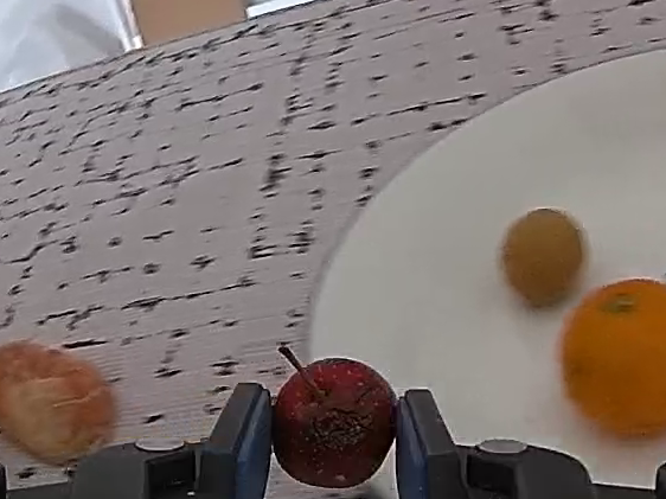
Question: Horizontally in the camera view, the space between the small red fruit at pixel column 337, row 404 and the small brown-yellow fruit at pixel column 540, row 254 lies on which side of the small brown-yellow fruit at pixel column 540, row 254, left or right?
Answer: left

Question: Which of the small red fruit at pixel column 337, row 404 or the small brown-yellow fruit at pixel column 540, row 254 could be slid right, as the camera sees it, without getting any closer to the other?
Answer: the small brown-yellow fruit

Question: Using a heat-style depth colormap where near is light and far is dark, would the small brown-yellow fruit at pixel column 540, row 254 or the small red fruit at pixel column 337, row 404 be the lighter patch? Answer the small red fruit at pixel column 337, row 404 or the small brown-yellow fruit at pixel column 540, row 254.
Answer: the small red fruit

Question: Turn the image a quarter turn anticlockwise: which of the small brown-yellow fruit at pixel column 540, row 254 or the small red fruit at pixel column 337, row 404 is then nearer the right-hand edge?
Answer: the small red fruit

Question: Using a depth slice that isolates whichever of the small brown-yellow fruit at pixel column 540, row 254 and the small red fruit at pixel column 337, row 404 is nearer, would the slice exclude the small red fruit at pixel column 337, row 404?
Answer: no

